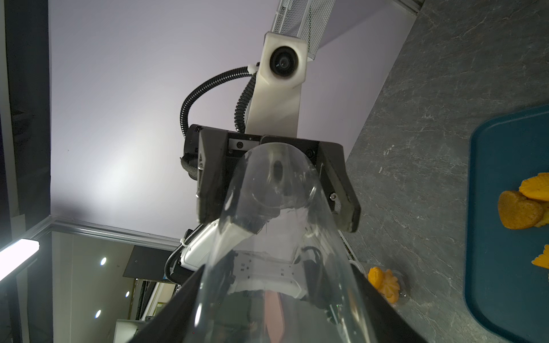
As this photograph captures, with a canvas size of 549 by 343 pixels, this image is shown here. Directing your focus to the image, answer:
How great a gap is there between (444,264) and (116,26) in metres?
0.897

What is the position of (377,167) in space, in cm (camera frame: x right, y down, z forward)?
(29.2, 0.1, 55.5)

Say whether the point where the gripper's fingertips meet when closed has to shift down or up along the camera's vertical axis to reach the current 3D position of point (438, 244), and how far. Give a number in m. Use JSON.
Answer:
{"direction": "down", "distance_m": 0.086}

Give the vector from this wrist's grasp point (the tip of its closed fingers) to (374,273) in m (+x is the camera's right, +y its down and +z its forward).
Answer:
(0.200, 0.153, 0.297)

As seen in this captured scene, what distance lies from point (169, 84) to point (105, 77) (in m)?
0.170

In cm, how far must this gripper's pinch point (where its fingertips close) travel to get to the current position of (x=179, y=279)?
35.0

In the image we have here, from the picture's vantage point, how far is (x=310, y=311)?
71 millimetres

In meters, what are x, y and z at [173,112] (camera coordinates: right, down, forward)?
(-0.315, -0.156, 0.593)

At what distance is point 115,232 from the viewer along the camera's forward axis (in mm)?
694

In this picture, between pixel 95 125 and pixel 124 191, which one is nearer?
pixel 95 125

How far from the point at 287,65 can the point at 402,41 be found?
2.238ft

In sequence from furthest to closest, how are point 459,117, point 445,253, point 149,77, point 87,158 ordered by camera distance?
1. point 87,158
2. point 149,77
3. point 459,117
4. point 445,253

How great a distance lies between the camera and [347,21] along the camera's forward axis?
56.9 cm

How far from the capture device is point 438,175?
39.3 cm

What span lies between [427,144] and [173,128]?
69.0 centimetres

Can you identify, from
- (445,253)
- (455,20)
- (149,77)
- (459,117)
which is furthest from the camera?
(149,77)

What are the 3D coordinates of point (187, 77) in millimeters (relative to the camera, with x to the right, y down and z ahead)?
(-260, -245, 566)

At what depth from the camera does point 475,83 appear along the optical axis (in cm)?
37.2

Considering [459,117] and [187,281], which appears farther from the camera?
[459,117]

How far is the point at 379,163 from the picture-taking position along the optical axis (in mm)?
553

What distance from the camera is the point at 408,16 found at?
1.896 feet

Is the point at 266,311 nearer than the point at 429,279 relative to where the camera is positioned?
Yes

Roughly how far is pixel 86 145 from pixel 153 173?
0.650ft

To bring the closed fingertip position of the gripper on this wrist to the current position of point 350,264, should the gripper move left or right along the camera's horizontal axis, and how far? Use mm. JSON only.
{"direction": "right", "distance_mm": 33}

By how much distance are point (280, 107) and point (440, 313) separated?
440 millimetres

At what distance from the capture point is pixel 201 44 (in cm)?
54.3

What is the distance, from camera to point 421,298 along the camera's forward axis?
14.39 inches
